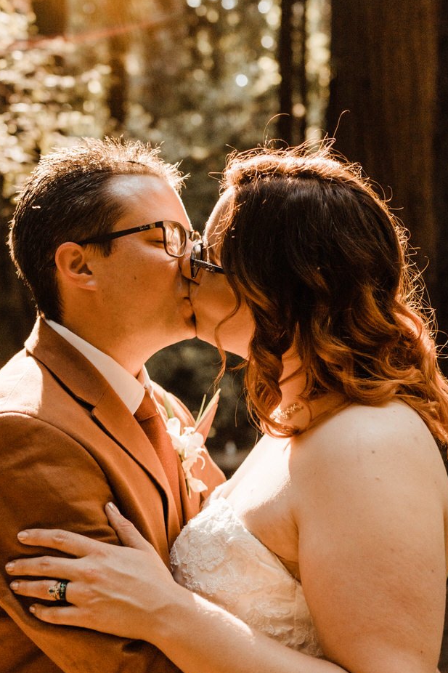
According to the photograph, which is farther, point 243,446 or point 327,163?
point 243,446

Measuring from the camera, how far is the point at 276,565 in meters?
2.01

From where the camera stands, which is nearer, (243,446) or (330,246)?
(330,246)

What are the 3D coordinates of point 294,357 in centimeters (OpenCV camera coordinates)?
(15, 4, 213)

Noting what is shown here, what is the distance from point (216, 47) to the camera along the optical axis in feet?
58.8

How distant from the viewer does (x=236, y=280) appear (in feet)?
6.92

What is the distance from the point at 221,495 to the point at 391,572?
2.23 ft

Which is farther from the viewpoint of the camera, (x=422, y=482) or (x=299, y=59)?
(x=299, y=59)

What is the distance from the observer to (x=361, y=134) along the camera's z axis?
219 inches

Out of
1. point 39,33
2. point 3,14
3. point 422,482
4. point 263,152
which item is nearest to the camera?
point 422,482

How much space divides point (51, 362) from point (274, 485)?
56 cm

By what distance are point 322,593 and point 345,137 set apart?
416cm

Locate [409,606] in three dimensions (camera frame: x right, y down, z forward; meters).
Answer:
(0.34, 0.49, 1.79)

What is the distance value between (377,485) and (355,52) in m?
4.24

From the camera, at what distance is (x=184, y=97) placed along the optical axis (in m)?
17.6

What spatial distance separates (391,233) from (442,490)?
551 millimetres

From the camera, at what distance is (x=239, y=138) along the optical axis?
1617cm

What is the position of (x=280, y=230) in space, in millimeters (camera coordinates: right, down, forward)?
(116, -218, 2060)

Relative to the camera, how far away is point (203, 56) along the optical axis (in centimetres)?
1804

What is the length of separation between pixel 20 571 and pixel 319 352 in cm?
73

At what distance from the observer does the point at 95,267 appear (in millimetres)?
2331

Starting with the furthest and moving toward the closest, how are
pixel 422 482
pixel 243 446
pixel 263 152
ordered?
1. pixel 243 446
2. pixel 263 152
3. pixel 422 482

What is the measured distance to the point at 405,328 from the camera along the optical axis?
7.03 feet
